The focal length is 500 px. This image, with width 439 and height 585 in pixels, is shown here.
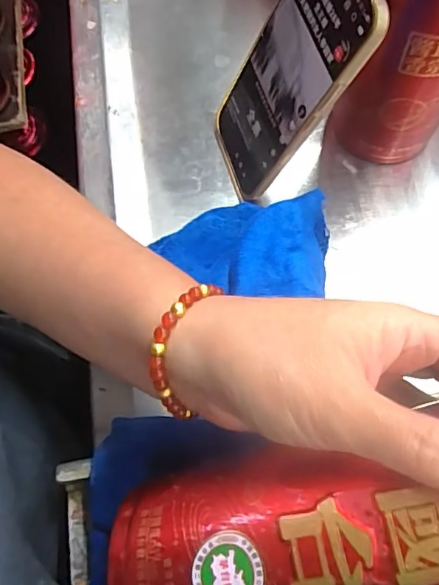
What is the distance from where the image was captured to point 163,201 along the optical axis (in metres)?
0.365

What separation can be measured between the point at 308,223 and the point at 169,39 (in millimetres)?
211

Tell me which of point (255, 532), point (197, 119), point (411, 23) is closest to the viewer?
point (255, 532)

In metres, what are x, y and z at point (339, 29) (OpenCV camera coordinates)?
(0.064, -0.137, 0.249)

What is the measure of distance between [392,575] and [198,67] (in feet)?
1.211

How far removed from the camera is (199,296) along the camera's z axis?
21.3 cm

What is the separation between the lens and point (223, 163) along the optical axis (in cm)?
37.1

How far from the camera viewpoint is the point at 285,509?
0.189 metres

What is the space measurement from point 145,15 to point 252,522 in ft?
1.303

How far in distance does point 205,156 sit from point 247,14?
0.137 meters

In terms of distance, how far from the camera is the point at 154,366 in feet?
0.673

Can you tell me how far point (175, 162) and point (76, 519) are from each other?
23.8 centimetres

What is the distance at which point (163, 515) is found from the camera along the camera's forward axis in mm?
211

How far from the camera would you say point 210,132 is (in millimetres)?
379

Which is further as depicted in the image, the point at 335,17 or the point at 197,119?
the point at 197,119

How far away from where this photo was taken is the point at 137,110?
38.8 centimetres

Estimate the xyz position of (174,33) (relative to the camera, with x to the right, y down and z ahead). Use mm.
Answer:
(-32, -210, 412)

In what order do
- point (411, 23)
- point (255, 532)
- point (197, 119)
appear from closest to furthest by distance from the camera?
point (255, 532) < point (411, 23) < point (197, 119)

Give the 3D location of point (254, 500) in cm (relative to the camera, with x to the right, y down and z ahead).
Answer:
(1.5, 8.0, 19.7)

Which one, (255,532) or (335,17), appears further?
(335,17)

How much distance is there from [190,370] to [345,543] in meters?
0.084

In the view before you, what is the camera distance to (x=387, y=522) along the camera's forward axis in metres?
0.171
